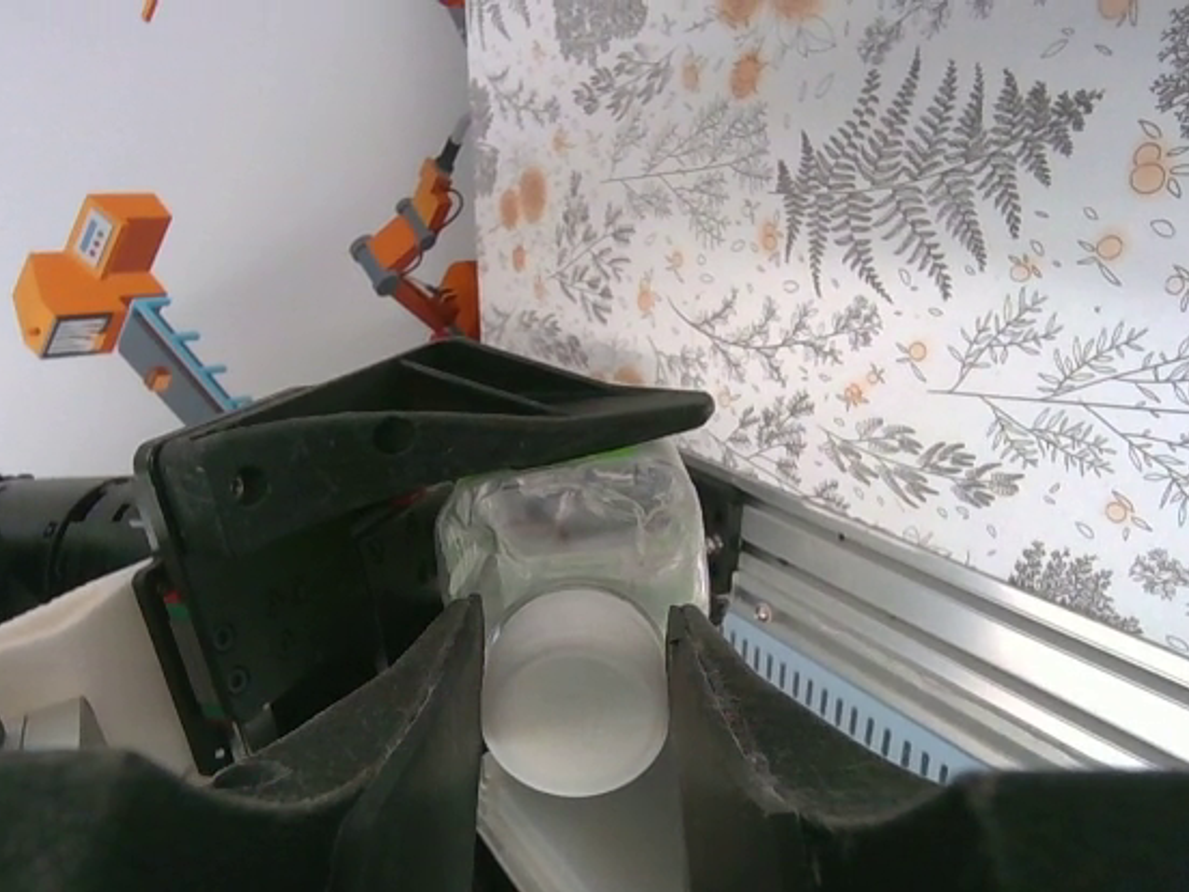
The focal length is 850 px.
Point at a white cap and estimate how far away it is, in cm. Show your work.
Position in the image: (569, 735)
Edges: (576, 589), (576, 798)
Size in the image = 798 - 589 = 209 px
Real size ~ 3.4 cm
Depth = focal length * real size / size in the image = 850 * 3.4 / 209 = 13.8 cm
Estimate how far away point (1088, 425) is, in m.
0.319
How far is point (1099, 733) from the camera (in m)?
0.341
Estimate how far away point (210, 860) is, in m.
0.046
